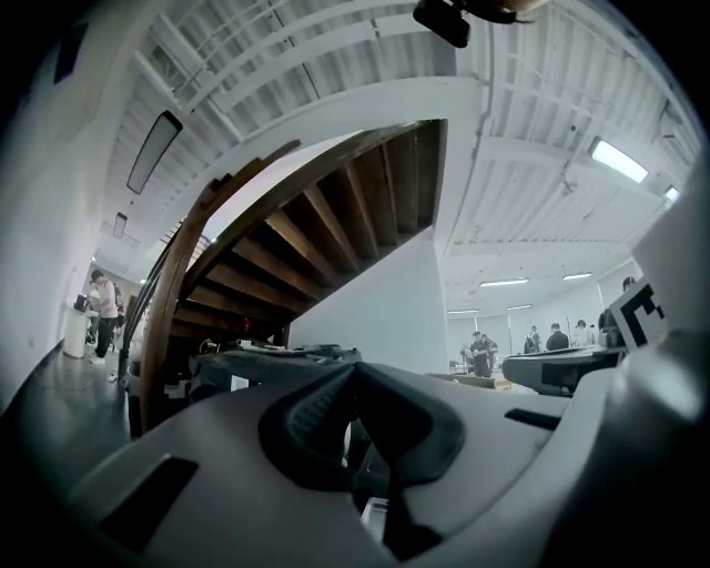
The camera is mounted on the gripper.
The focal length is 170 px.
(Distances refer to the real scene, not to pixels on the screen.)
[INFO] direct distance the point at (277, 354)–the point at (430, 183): 195.1 cm
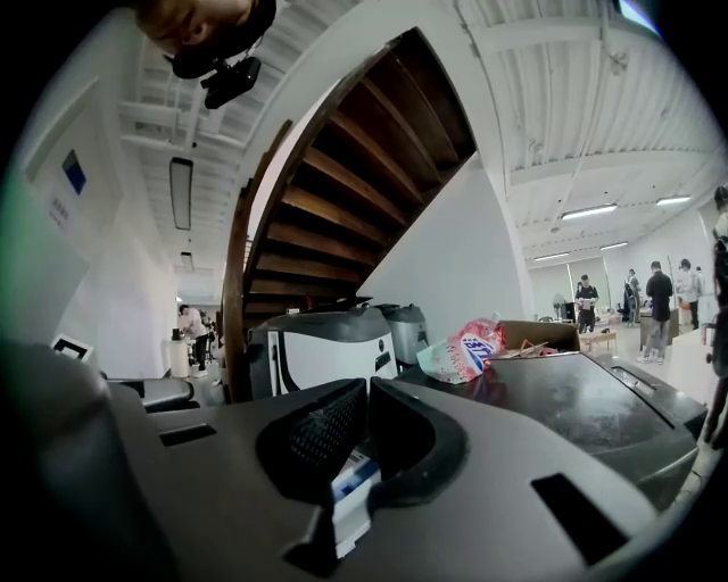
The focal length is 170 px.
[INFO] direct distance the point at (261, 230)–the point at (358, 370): 115.9 cm
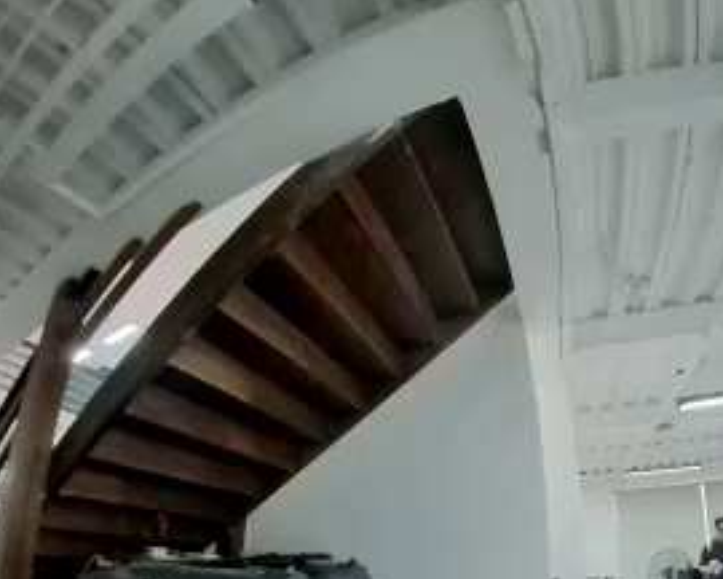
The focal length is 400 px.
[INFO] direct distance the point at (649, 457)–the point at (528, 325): 481.3 cm
